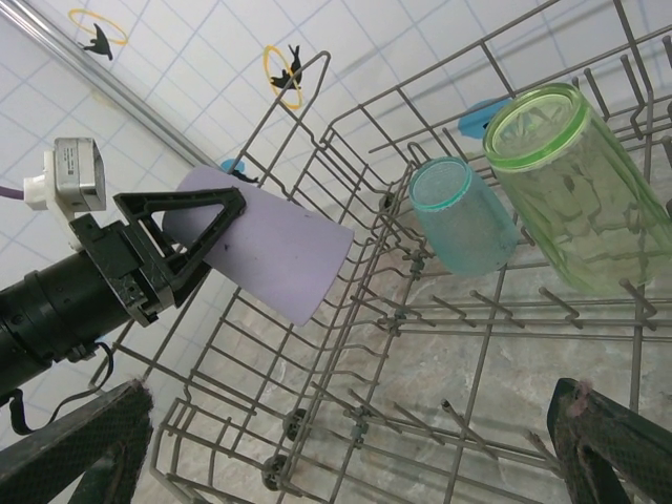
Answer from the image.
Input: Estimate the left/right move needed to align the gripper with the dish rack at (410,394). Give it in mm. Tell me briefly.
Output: About 65 mm to the right, I think.
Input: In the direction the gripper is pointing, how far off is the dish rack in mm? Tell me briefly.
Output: Approx. 237 mm.
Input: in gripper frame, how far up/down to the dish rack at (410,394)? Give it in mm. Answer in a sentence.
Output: Shift 234 mm down.
